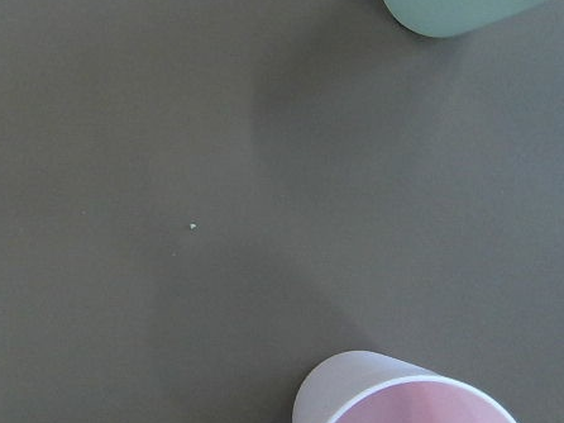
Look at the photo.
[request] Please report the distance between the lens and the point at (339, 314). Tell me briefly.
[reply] Roughly 9.6 inches.
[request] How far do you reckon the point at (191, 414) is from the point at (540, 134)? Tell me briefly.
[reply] 7.3 inches or so.
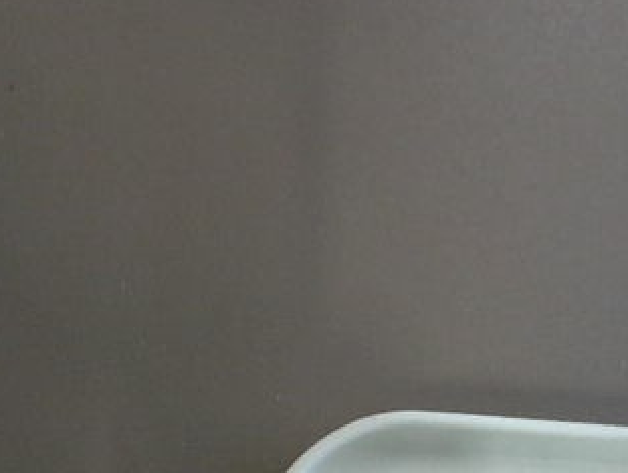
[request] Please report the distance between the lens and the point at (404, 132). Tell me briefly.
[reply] Roughly 8.8 inches.
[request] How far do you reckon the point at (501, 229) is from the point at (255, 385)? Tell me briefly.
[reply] 2.7 inches or so.
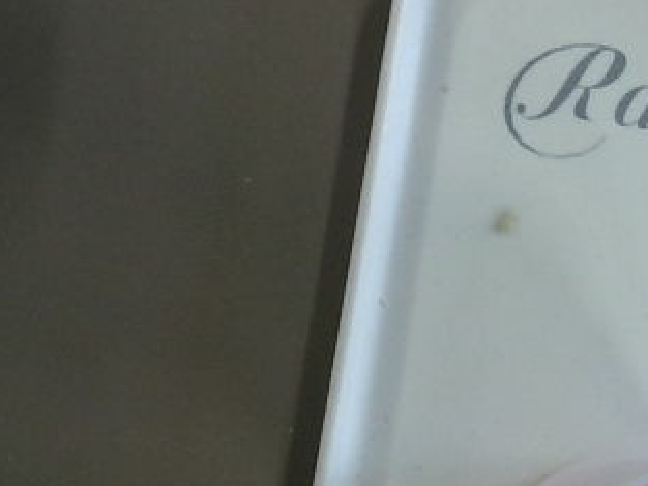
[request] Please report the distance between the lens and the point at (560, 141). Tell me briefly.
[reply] Roughly 8.4 inches.
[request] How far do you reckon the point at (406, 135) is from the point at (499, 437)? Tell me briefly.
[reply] 2.8 inches or so.
